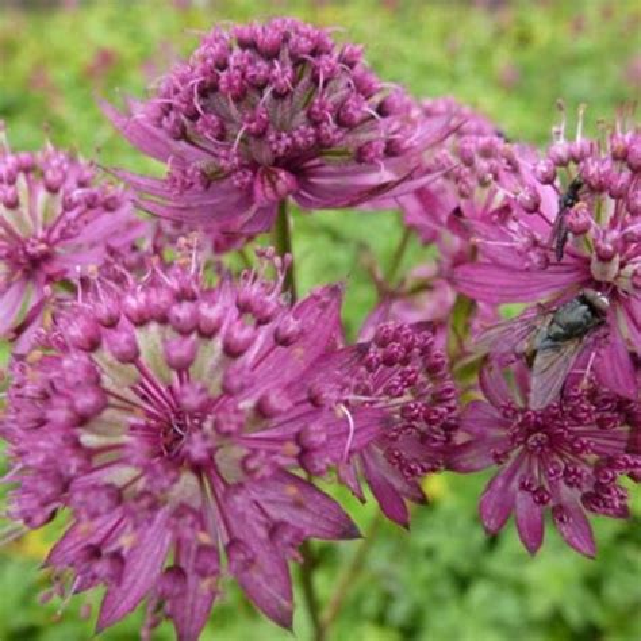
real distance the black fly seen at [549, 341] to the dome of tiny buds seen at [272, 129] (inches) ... 1
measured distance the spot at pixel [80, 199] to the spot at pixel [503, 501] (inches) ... 2
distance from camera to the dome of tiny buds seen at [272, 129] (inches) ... 5
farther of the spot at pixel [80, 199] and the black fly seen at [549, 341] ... spot at pixel [80, 199]
